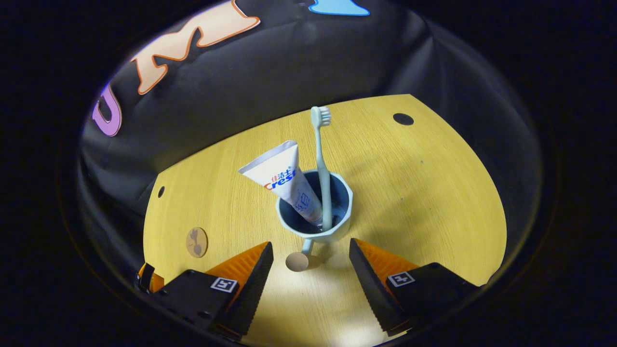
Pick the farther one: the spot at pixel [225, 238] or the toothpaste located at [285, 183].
the spot at pixel [225, 238]
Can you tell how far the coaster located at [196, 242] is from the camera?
Estimated at 0.240 meters.
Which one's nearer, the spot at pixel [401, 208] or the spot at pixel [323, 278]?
Closer: the spot at pixel [323, 278]
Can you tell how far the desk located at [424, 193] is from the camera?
0.209 meters, roughly.
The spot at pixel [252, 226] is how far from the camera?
About 0.244 meters from the camera.
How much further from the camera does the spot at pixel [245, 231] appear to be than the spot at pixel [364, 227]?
It's 0.034 meters deeper.
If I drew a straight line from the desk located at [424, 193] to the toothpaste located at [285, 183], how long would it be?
Around 0.239 meters.
